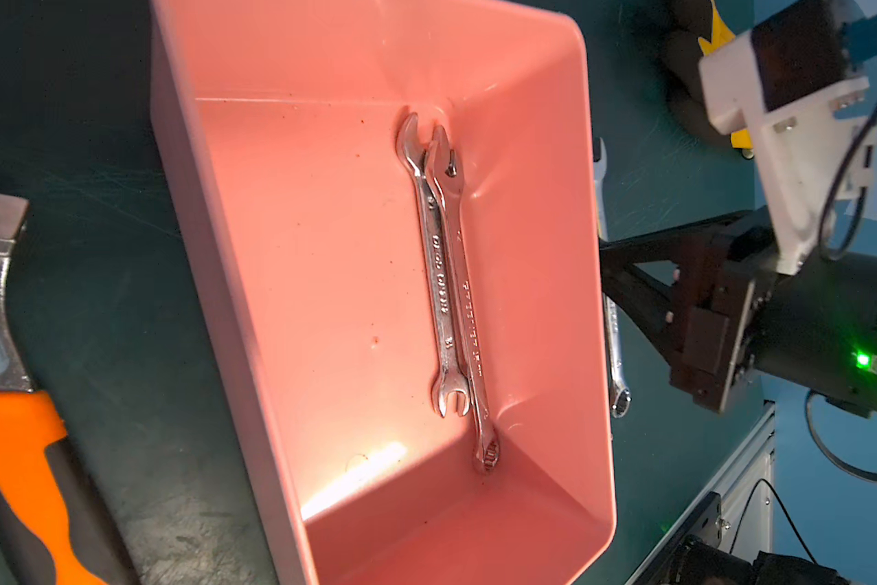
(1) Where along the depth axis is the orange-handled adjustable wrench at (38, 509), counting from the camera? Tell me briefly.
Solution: 5.7 inches, roughly.
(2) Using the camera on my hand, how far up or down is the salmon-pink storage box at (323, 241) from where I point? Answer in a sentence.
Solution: Offset is 0.8 inches up.
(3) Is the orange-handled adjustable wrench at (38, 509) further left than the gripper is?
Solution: yes
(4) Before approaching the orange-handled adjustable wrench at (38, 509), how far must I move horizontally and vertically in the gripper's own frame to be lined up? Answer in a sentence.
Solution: You'd move 5.5 inches left and 1.2 inches down.
